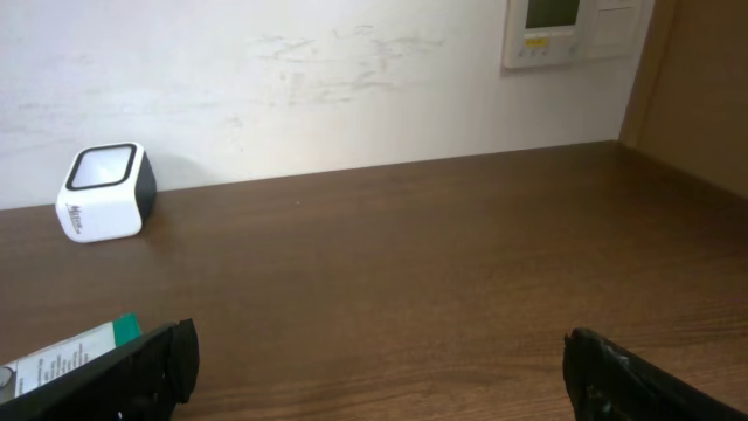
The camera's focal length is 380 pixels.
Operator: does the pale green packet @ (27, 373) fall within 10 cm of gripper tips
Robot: nope
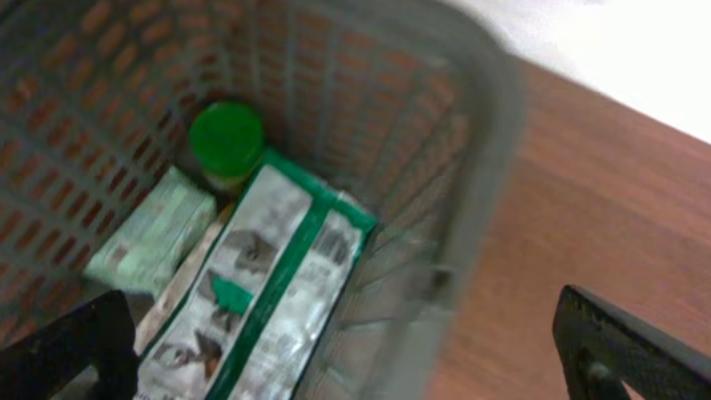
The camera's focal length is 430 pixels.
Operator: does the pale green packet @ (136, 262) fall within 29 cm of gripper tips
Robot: nope
